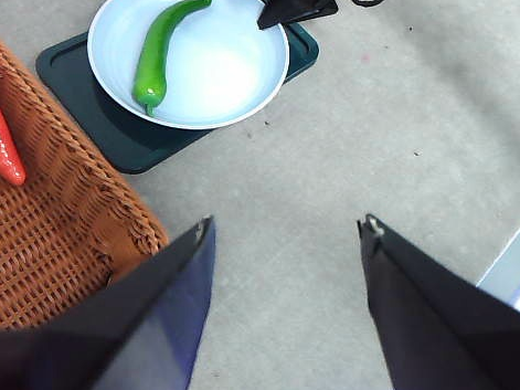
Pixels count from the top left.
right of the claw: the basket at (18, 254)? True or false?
False.
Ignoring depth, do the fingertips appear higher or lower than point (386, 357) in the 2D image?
Higher.
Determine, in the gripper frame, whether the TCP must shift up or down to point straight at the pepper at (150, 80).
Down.
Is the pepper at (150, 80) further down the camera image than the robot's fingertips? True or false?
False.
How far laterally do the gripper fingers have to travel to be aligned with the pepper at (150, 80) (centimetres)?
Left by 13.2 centimetres.
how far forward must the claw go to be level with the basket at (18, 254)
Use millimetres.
216 millimetres.
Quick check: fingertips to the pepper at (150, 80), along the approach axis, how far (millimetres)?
350 millimetres.
